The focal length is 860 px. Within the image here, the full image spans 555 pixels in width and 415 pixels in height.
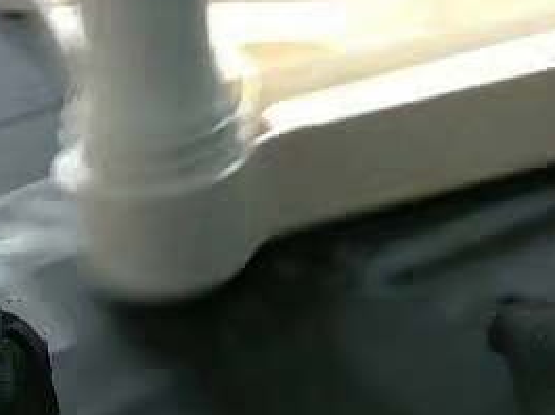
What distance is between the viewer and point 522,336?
9.9 centimetres

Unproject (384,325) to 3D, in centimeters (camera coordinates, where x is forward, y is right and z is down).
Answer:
(19.7, 2.4, 2.8)

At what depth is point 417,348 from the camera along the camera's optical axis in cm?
19.0

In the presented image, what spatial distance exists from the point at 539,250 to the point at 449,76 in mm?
52

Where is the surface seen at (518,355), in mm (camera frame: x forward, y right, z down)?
(100, 28, 17)

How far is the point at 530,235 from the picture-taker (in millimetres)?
228

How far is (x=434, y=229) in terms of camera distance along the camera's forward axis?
0.759ft

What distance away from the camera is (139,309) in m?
0.206

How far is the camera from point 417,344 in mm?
191

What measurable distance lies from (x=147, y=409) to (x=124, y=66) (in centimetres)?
7.2

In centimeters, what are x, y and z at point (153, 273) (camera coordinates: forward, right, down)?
(20.1, -3.0, 1.6)

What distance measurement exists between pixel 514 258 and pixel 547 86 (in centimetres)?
5.0

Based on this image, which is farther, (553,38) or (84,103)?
(553,38)

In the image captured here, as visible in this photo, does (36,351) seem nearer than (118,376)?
Yes

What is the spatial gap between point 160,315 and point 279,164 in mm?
48

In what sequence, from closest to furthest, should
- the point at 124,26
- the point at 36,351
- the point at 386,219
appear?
the point at 36,351 < the point at 124,26 < the point at 386,219

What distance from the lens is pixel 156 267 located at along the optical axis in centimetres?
20.0

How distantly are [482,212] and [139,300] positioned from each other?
9.7 centimetres

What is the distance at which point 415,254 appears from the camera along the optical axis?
0.222 metres

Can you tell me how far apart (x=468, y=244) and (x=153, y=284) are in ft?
0.271

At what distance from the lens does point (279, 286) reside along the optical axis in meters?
0.212

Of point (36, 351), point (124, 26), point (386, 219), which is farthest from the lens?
point (386, 219)
